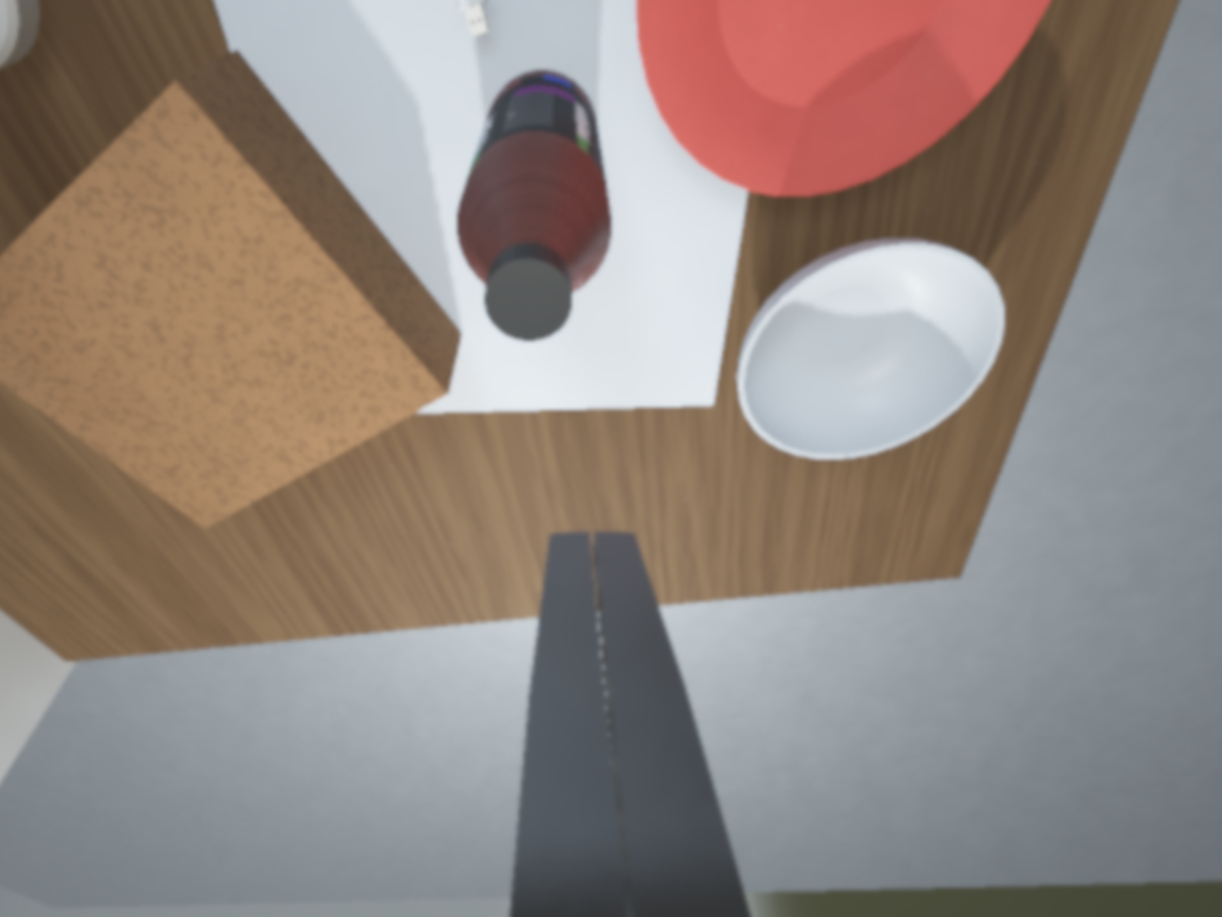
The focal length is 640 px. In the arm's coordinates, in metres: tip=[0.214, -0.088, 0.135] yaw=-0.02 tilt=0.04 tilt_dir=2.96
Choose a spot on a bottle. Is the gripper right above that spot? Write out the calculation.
Bottle: at (536, 204)
Spot straight below the gripper: (576, 218)
Offset right in the picture ~ -0.015 m
Offset up in the picture ~ 0.006 m
Picture right, in the arm's axes = (cos(yaw), sin(yaw)) = (cos(-0.02), sin(-0.02)) = (1.000, -0.020)
Picture up, in the arm's axes = (-sin(yaw), cos(yaw)) = (0.020, 1.000)
Move = offset right * picture right + offset up * picture up = -0.015 * (1.000, -0.020) + 0.006 * (0.020, 1.000) = (-0.015, 0.006) m
Target = tip + move = (0.214, -0.088) + (-0.015, 0.006) = (0.199, -0.082) m
Distance to move = sqrt((-0.015)**2 + 0.006**2) = 0.016 m
Lined up (within 0.02 m)? 0.016 < 0.02, so yes
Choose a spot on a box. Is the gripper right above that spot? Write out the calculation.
Box: at (209, 303)
Spot straight below the gripper: (576, 218)
Offset right in the picture ~ -0.200 m
Offset up in the picture ~ -0.081 m
Picture right, in the arm's axes = (cos(yaw), sin(yaw)) = (cos(-0.02), sin(-0.02)) = (1.000, -0.020)
Picture up, in the arm's axes = (-sin(yaw), cos(yaw)) = (0.020, 1.000)
Move = offset right * picture right + offset up * picture up = -0.200 * (1.000, -0.020) + (-0.081) * (0.020, 1.000) = (-0.202, -0.077) m
Target = tip + move = (0.214, -0.088) + (-0.202, -0.077) = (0.012, -0.165) m
Distance to move = sqrt((-0.202)**2 + (-0.077)**2) = 0.216 m
Lined up (within 0.02 m)? 0.216 >= 0.02, so no
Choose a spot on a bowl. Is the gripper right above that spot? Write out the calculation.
Bowl: at (868, 348)
Spot straight below the gripper: (576, 218)
Offset right in the picture ~ 0.210 m
Offset up in the picture ~ -0.146 m
Picture right, in the arm's axes = (cos(yaw), sin(yaw)) = (cos(-0.02), sin(-0.02)) = (1.000, -0.020)
Picture up, in the arm's axes = (-sin(yaw), cos(yaw)) = (0.020, 1.000)
Move = offset right * picture right + offset up * picture up = 0.210 * (1.000, -0.020) + (-0.146) * (0.020, 1.000) = (0.207, -0.150) m
Target = tip + move = (0.214, -0.088) + (0.207, -0.150) = (0.421, -0.238) m
Distance to move = sqrt(0.207**2 + (-0.150)**2) = 0.256 m
Lined up (within 0.02 m)? 0.256 >= 0.02, so no
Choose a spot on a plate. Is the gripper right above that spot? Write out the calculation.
Plate: at (836, 21)
Spot straight below the gripper: (576, 218)
Offset right in the picture ~ 0.130 m
Offset up in the picture ~ 0.039 m
Picture right, in the arm's axes = (cos(yaw), sin(yaw)) = (cos(-0.02), sin(-0.02)) = (1.000, -0.020)
Picture up, in the arm's axes = (-sin(yaw), cos(yaw)) = (0.020, 1.000)
Move = offset right * picture right + offset up * picture up = 0.130 * (1.000, -0.020) + 0.039 * (0.020, 1.000) = (0.131, 0.036) m
Target = tip + move = (0.214, -0.088) + (0.131, 0.036) = (0.345, -0.052) m
Distance to move = sqrt(0.131**2 + 0.036**2) = 0.136 m
Lined up (within 0.02 m)? 0.136 >= 0.02, so no
